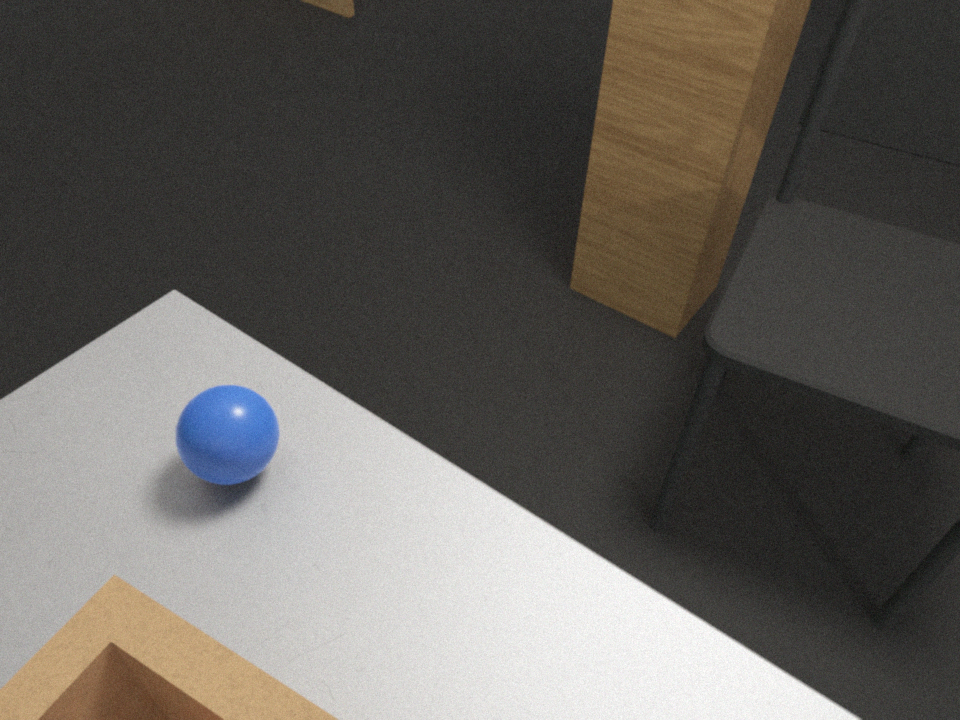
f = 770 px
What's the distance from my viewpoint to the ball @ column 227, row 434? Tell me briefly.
Its depth is about 11.4 in.

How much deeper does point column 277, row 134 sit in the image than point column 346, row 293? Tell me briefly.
Just about 18.5 in.

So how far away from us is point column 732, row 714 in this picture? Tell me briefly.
Its depth is about 10.2 in.

